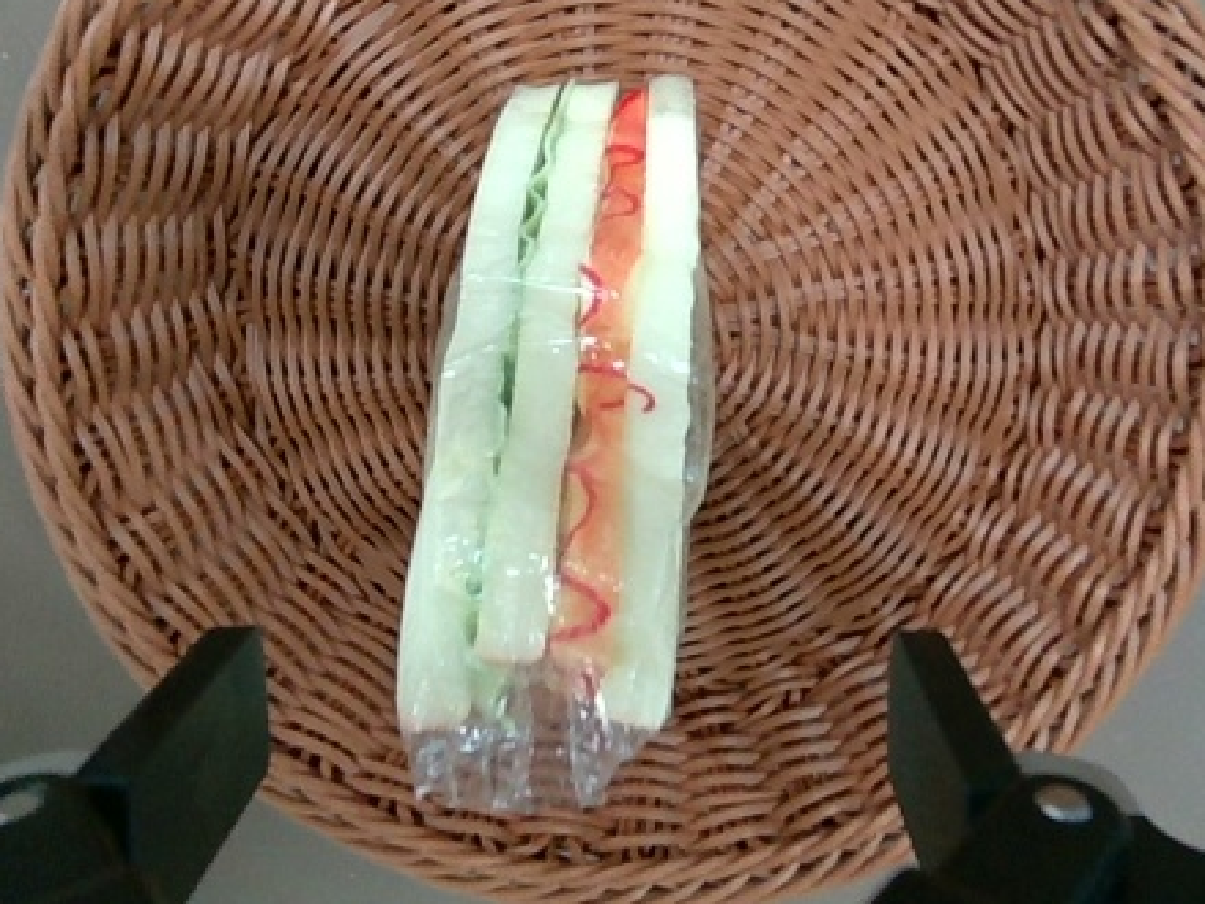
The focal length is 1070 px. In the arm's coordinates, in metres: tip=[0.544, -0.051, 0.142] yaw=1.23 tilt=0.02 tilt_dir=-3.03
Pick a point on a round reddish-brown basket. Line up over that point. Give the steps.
Round reddish-brown basket: pixel (981, 176)
Spot straight below the gripper: (596, 585)
Error right in the picture ≈ 0.095 m
Error up in the picture ≈ 0.069 m
Picture right, in the arm's axes = (cos(yaw), sin(yaw)) = (cos(1.23), sin(1.23)) = (0.334, 0.942)
Picture up, in the arm's axes = (-sin(yaw), cos(yaw)) = (-0.942, 0.334)
Move = error right · picture right + error up · picture up = 0.095 · (0.334, 0.942) + 0.069 · (-0.942, 0.334) = (-0.033, 0.113) m
Goal = tip + move = (0.544, -0.051) + (-0.033, 0.113) = (0.511, 0.062) m
Length of the move = √((-0.033)² + 0.113²) = 0.118 m
Lined up already (within 0.02 m)? 0.118 ≥ 0.02, so no
